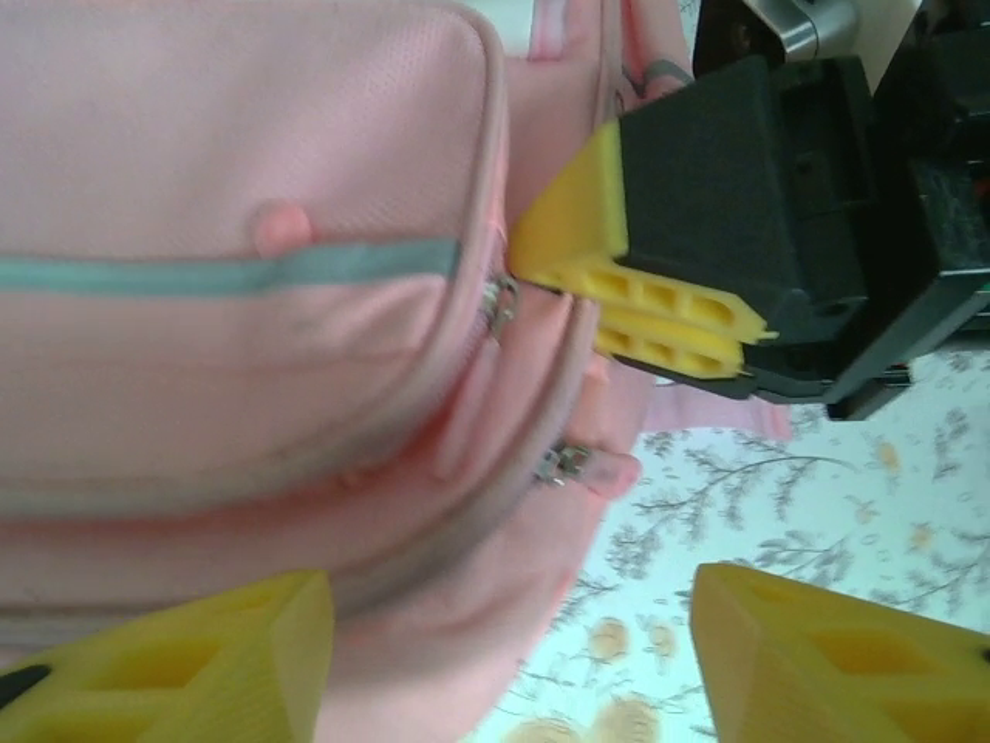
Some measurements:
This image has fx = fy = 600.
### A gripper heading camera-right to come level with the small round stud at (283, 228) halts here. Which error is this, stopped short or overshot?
overshot

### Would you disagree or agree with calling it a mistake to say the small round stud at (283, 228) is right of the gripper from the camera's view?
agree

